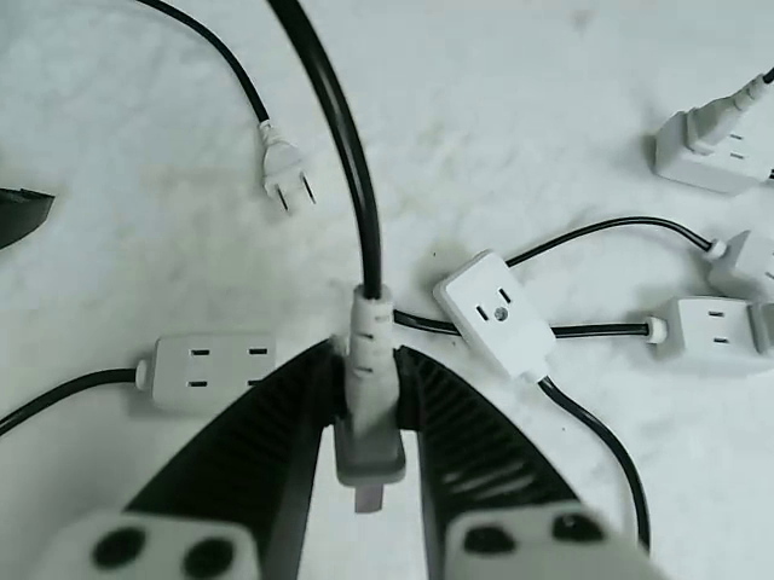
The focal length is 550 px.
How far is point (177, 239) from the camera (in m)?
0.249
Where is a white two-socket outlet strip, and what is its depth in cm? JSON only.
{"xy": [207, 369], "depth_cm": 21.1}
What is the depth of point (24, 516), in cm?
20.2
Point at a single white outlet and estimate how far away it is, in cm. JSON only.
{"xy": [495, 309], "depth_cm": 22.6}
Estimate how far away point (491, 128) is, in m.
0.287
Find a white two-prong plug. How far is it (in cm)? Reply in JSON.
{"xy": [367, 364], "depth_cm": 11.9}
